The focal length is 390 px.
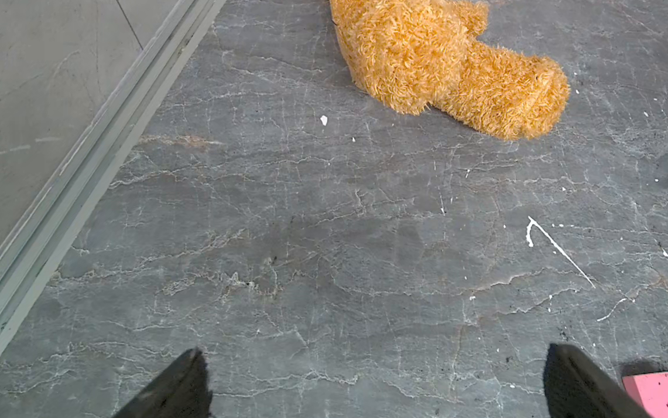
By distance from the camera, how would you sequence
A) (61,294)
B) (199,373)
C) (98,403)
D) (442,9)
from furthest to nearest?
(61,294) → (98,403) → (442,9) → (199,373)

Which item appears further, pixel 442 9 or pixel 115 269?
pixel 115 269

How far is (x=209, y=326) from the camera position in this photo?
29.5 centimetres

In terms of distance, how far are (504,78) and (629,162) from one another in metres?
0.16

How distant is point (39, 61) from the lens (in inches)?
13.60

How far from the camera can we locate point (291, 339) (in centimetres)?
29.0

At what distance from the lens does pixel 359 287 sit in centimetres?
30.1

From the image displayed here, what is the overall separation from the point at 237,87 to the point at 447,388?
0.970 ft

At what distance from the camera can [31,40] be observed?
1.090ft

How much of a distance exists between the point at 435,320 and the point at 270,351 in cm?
11.7

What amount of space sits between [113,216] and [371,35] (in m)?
0.24

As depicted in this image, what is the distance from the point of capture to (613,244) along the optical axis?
30.8 cm

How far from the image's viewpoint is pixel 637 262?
30.2cm

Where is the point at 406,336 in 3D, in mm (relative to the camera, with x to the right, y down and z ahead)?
(53, 83, 287)

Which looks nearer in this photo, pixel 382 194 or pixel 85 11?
pixel 382 194

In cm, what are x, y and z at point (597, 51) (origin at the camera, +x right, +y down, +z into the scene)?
(29.2, -16.2, 38.4)

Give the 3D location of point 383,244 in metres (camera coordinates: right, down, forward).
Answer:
(0.041, 0.024, 0.313)

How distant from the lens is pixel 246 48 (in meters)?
0.39

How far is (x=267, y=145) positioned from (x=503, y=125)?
0.657 ft

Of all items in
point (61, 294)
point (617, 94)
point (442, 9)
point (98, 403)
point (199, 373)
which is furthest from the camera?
point (617, 94)

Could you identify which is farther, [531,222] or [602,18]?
[602,18]

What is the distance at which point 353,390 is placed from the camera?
27.7cm

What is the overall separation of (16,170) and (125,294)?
0.16 metres
